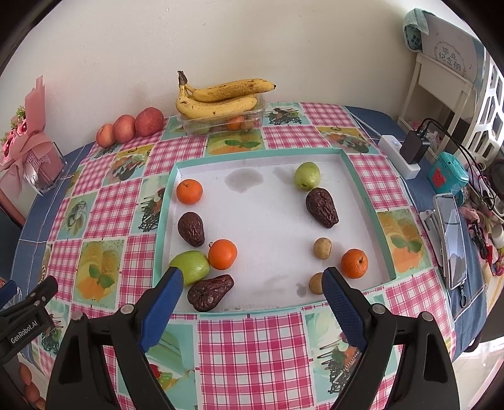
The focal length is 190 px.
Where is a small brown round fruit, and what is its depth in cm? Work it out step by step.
Position in the image: (323, 245)
Endpoints: (322, 237), (322, 259)
Span in pixels = 259 - 237 = 22 px
Real span ~ 2.7 cm
Depth = focal length * real span / span in pixels = 190 * 2.7 / 22 = 23.3 cm
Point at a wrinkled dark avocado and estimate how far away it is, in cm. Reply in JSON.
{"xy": [319, 201], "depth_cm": 24.0}
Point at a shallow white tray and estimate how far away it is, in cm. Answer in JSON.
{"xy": [251, 204], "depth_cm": 27.8}
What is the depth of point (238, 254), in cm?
23.9
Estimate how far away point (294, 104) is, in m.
0.45
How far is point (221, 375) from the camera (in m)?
0.16
